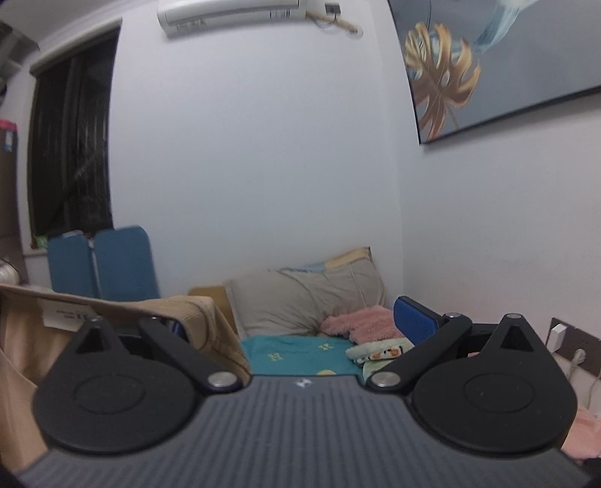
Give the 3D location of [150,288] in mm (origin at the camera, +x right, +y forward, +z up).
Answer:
(-790, 1250, -286)

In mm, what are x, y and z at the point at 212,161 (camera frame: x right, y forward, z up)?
(-446, 1269, 340)

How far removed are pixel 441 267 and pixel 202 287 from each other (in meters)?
1.091

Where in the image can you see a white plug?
(558, 333)

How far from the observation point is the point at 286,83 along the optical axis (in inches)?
49.91

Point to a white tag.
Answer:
[67,313]

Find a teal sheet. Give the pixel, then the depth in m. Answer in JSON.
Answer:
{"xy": [300, 352], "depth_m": 0.963}

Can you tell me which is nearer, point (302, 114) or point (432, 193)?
point (432, 193)

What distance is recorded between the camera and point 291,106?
1.282m

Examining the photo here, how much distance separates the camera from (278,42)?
1.239 metres

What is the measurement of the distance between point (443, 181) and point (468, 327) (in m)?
1.031

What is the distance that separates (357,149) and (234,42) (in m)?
0.886

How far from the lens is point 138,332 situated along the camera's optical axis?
0.076 meters

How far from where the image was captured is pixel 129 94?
117.6 centimetres

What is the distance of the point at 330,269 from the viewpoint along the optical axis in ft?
4.053

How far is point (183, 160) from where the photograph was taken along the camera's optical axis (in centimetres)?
125.4

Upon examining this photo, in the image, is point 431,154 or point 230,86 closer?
point 431,154

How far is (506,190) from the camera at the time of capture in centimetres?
63.4

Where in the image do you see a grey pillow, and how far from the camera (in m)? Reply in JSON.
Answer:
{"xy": [308, 300], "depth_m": 1.135}

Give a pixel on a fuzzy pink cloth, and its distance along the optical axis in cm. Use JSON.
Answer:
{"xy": [360, 319], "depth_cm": 97.8}

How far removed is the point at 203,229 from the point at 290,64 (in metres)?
0.954

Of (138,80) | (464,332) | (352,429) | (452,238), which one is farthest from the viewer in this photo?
(138,80)
